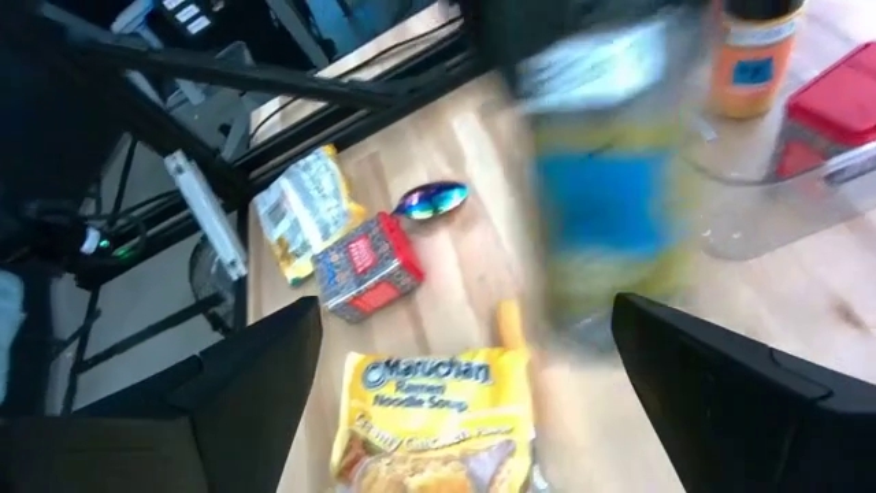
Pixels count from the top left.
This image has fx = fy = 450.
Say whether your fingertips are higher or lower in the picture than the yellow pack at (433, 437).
Higher.
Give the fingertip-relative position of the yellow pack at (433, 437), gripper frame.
Left 0.5 inches, down 6.4 inches, forward 5.1 inches.
